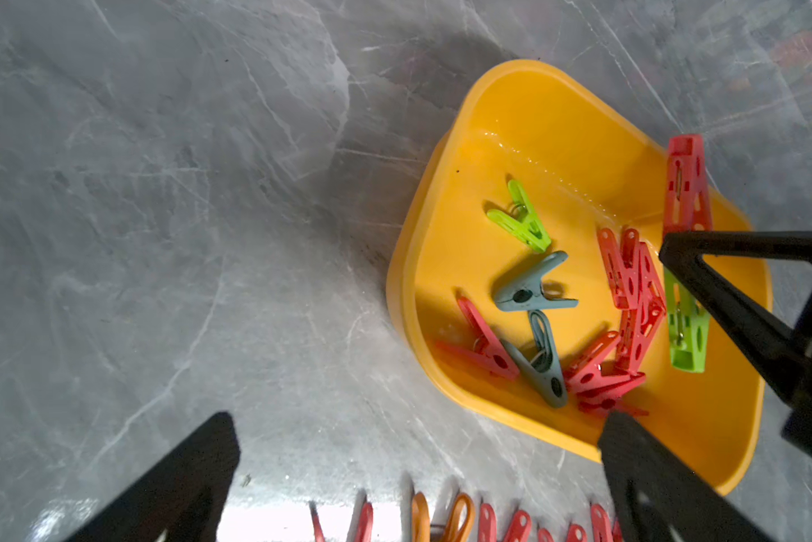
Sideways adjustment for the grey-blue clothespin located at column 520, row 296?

Maybe 0.059 meters right.

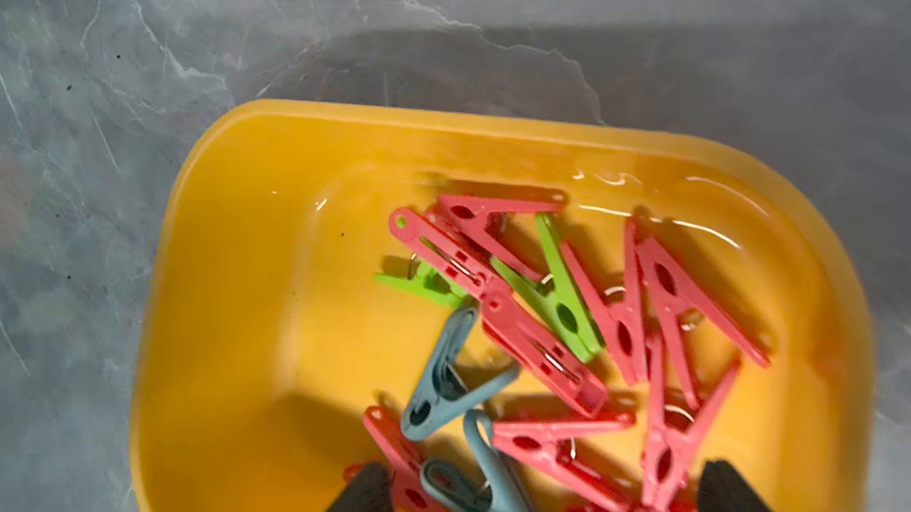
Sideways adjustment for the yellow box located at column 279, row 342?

Maybe 0.123 meters left.

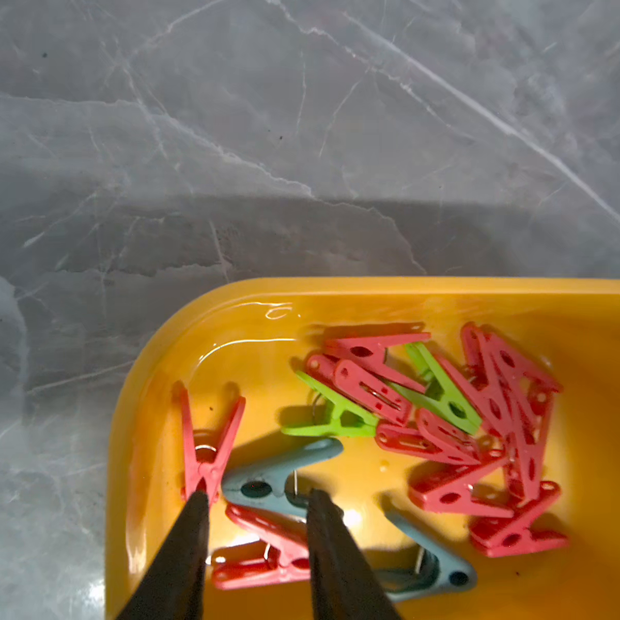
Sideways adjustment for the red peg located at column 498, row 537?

Maybe 0.122 meters right.

